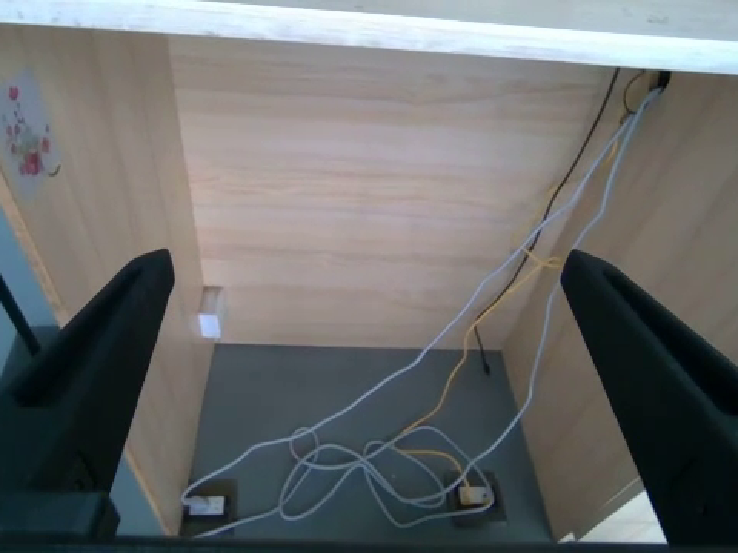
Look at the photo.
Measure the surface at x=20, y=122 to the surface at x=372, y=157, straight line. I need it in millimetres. Best guess: 598 mm.
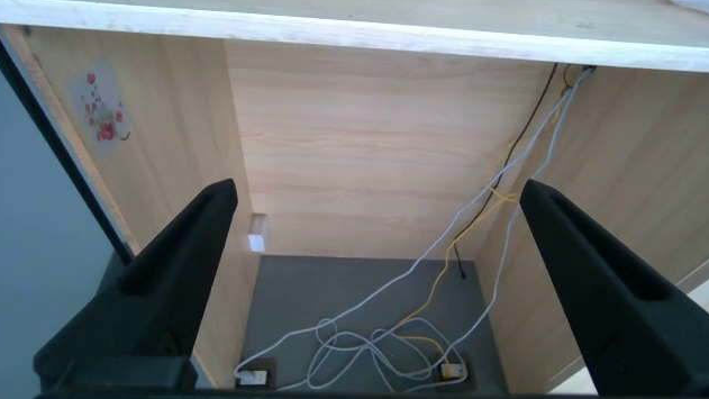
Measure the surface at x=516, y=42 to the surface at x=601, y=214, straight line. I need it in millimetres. Best guess: 593 mm.
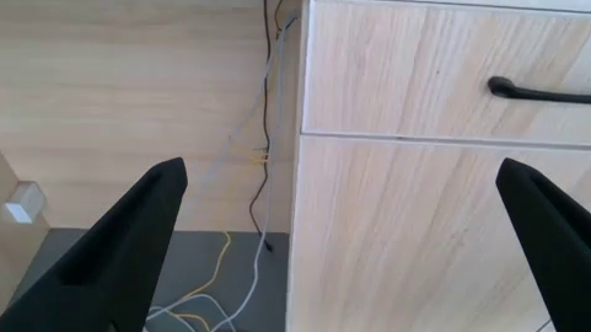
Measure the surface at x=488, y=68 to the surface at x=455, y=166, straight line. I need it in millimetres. Best guess: 112 mm.
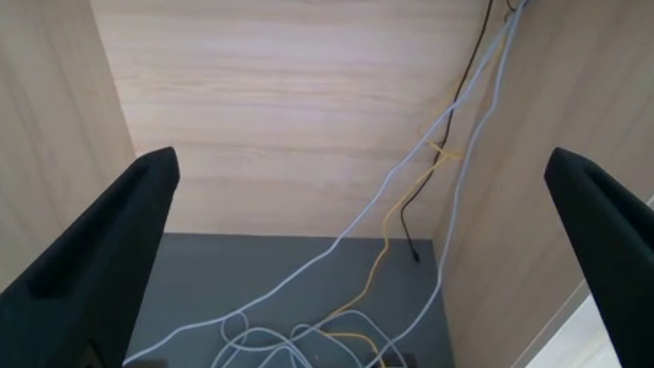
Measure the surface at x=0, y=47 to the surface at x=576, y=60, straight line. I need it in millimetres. Best guess: 755 mm.
